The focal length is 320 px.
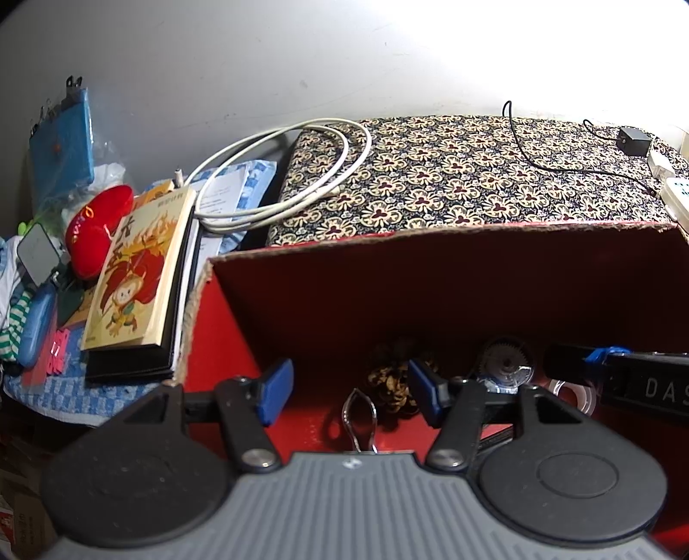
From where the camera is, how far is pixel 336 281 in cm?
15.9

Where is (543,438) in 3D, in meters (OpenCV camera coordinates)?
(0.045, 0.036, 0.061)

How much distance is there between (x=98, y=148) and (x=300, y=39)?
0.407 metres

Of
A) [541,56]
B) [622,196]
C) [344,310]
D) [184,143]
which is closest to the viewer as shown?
[344,310]

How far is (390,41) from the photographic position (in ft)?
1.192

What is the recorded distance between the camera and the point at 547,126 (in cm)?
41.3

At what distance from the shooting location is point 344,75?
0.409m

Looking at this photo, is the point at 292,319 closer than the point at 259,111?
Yes

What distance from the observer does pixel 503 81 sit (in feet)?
1.298

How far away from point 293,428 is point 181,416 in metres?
0.153

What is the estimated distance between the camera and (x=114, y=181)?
0.445 metres

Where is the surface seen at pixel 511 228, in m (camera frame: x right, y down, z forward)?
(0.072, -0.027, 0.135)

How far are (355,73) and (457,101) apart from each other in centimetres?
16.7

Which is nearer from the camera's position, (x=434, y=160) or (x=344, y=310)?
(x=344, y=310)

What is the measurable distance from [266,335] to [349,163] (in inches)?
10.88

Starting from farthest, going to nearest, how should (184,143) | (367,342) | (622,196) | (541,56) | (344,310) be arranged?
(184,143)
(541,56)
(622,196)
(367,342)
(344,310)

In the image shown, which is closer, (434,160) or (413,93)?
(434,160)

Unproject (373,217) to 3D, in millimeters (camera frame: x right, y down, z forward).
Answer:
(18, -71, 325)

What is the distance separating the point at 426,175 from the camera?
0.359 meters

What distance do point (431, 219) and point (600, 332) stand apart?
0.645 feet

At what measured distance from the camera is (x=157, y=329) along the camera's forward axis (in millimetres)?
253

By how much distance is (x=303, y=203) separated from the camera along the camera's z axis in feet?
1.085

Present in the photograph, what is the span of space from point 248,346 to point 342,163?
0.260 meters
